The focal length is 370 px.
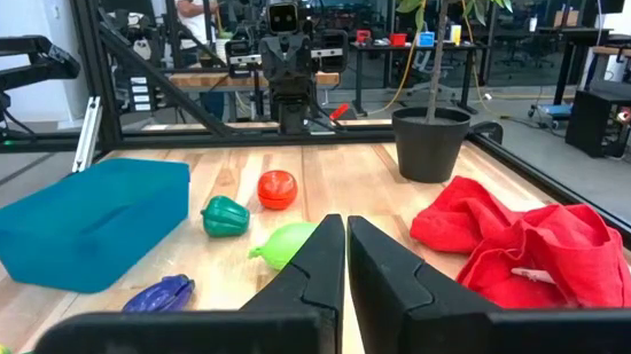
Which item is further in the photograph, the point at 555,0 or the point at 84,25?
the point at 555,0

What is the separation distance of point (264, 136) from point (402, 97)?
174.79 inches

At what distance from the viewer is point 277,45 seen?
1.784 feet

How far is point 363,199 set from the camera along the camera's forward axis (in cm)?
53.1

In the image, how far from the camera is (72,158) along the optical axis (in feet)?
2.45

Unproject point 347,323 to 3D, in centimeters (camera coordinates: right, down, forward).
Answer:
(2.7, 12.3, 31.5)

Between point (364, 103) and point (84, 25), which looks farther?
point (364, 103)

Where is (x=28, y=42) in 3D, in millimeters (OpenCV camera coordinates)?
(-606, -283, 780)

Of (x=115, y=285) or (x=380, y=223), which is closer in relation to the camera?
(x=115, y=285)

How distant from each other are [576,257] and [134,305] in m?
0.35

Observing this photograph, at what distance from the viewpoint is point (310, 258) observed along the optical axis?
0.08m

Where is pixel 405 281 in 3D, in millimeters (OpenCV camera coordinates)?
(16, 19, 68)

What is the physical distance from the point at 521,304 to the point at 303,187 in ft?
1.10

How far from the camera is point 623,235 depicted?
417 mm

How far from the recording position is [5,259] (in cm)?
35.3

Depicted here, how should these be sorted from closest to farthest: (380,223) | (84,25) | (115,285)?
(115,285) < (380,223) < (84,25)

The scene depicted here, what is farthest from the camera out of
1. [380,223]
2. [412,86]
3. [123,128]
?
[412,86]

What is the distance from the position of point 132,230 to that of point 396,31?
4725mm

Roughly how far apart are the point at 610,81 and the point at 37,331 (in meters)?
4.41

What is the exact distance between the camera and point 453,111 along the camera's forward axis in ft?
2.01

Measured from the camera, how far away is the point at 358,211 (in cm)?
49.8

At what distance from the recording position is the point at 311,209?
50.6 centimetres

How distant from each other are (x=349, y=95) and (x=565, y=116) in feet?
7.90
